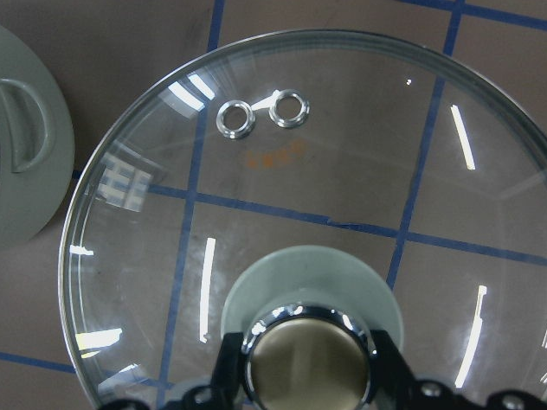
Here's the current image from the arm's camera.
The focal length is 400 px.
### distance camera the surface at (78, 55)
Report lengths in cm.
Roughly 41.7 centimetres.

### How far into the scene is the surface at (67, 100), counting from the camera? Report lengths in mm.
Roughly 426 millimetres.

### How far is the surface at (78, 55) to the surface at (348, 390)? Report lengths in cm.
Roughly 42.6 centimetres.

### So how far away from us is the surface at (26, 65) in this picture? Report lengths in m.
Roughly 0.353 metres.

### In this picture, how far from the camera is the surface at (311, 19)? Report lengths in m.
Roughly 0.401 metres.

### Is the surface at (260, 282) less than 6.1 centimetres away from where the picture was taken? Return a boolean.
False

